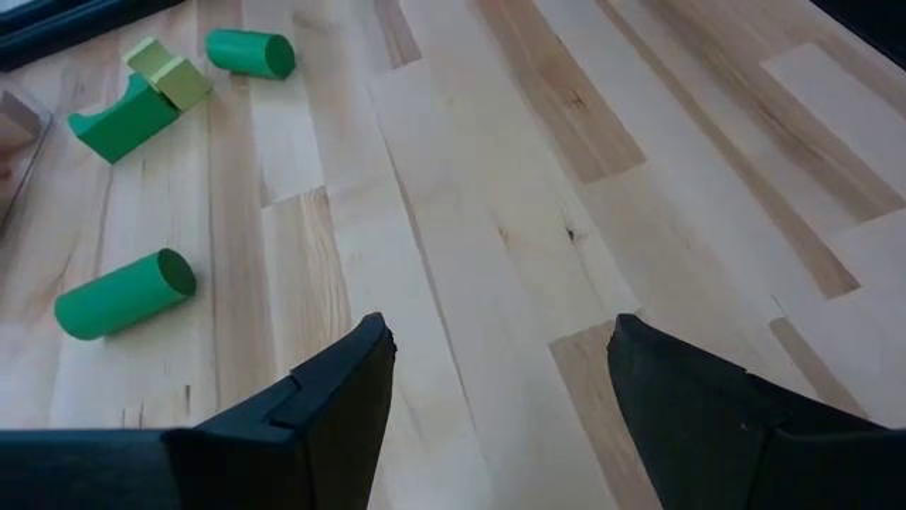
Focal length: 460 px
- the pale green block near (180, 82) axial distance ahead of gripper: 26.6 centimetres
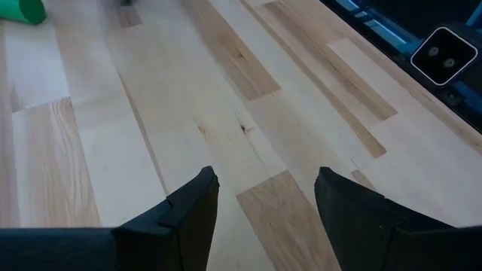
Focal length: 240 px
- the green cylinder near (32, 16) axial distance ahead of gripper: 18.3 centimetres
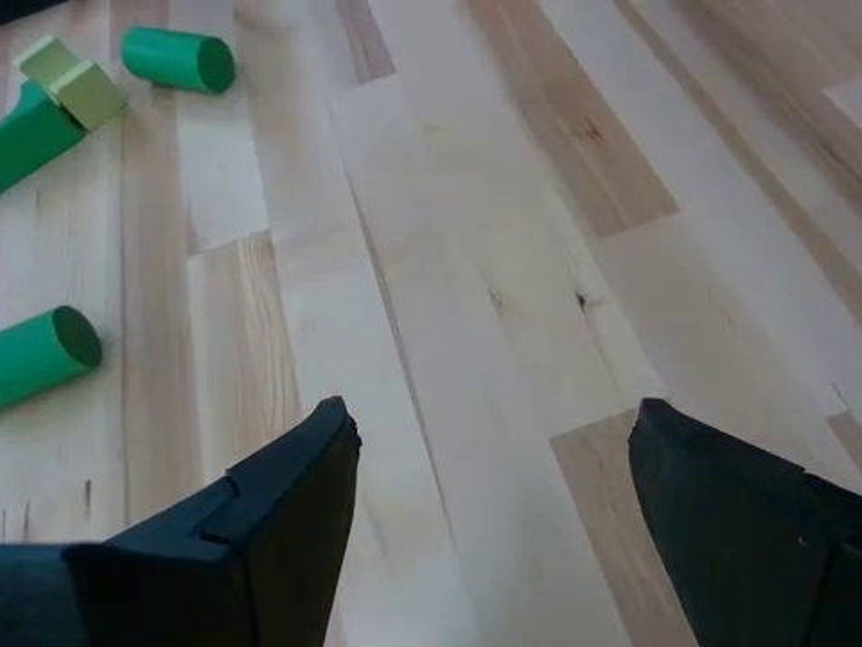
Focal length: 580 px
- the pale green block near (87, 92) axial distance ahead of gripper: 26.6 centimetres
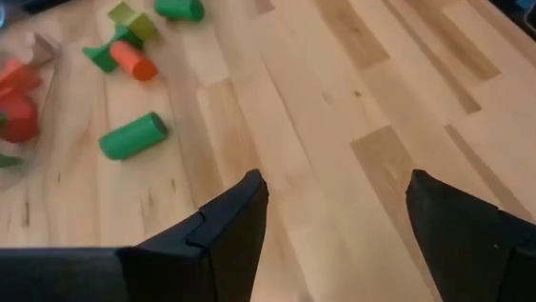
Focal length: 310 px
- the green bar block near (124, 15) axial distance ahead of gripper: 35.1 centimetres
